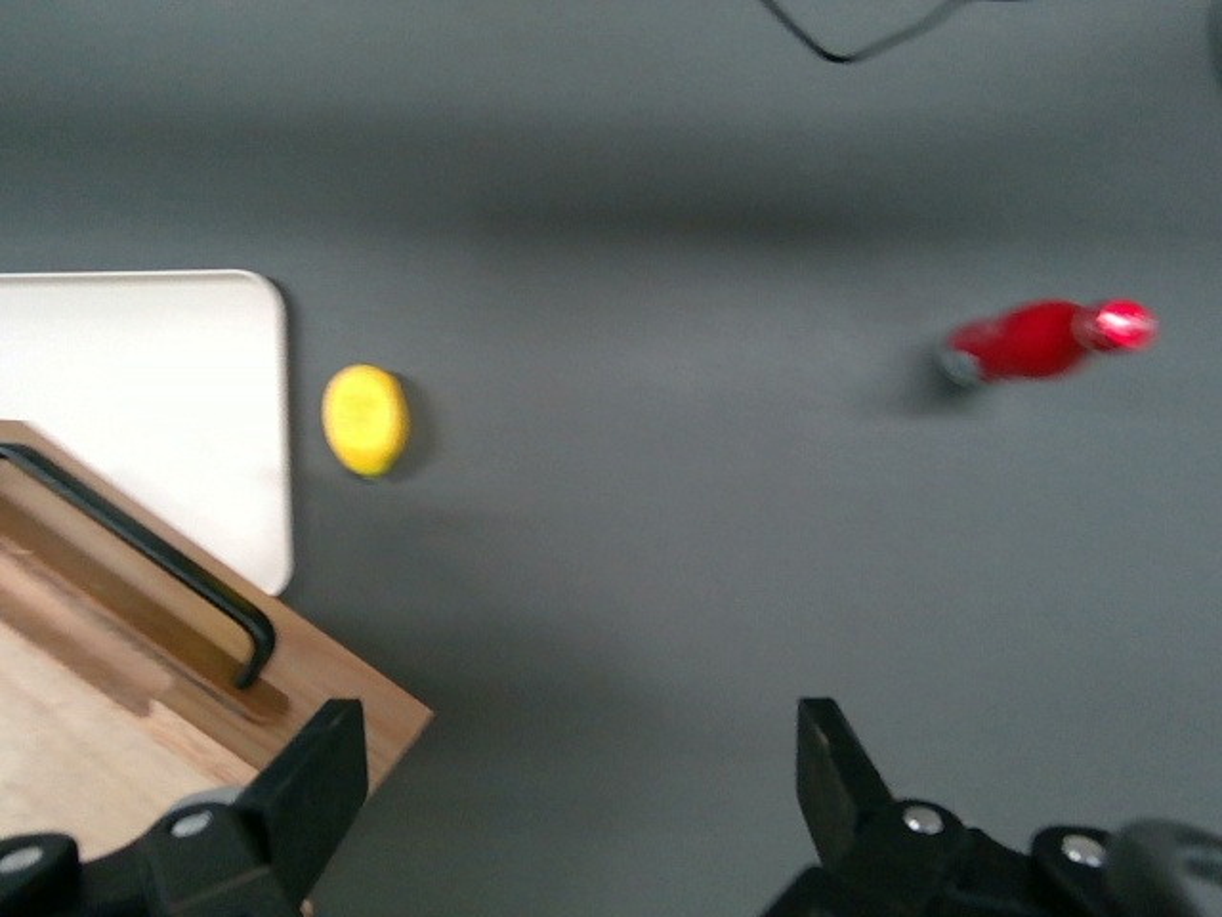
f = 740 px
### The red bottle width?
48 millimeters.

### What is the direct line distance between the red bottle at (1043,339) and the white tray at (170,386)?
643 millimeters.

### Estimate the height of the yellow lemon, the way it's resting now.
42 millimeters.

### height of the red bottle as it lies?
186 millimeters.

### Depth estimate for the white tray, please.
591 millimeters.

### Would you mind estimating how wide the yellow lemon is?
63 millimeters.

